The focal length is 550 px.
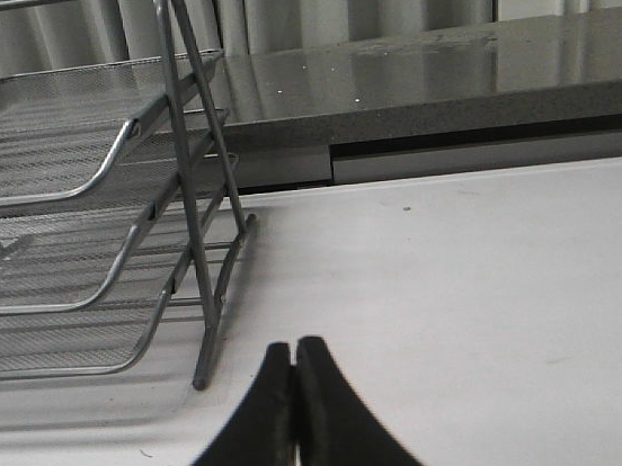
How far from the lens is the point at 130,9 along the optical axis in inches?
46.83

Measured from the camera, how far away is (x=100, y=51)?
1240mm

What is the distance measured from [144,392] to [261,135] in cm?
37.2

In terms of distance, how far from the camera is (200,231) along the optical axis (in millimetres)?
432

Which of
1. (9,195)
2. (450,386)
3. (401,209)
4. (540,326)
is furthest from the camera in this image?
(401,209)

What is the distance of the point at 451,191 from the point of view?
2.139ft

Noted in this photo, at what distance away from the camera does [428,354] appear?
40.6 centimetres

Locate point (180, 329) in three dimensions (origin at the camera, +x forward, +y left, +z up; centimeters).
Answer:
(47.0, 11.1, -8.2)

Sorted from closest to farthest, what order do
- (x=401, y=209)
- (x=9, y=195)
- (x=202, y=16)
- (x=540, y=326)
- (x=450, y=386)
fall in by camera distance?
(x=9, y=195) < (x=450, y=386) < (x=540, y=326) < (x=401, y=209) < (x=202, y=16)

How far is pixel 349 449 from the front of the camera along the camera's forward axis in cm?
7.3

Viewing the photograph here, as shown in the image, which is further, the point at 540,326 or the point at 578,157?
the point at 578,157

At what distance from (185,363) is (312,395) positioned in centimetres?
36.1

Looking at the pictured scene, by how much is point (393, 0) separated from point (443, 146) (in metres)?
0.712

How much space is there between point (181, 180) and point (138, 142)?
67 mm

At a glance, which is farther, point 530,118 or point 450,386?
point 530,118

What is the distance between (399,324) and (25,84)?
48.8 centimetres

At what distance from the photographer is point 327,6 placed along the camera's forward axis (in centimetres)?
124.5

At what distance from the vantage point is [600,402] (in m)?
0.350

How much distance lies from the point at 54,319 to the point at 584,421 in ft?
1.377

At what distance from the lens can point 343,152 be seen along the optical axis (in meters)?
0.702

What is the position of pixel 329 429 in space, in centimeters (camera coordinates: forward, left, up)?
(7.8, -0.3, -2.8)

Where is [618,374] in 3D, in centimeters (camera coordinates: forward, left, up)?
(36.9, -19.8, -9.1)

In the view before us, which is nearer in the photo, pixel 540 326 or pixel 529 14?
pixel 540 326
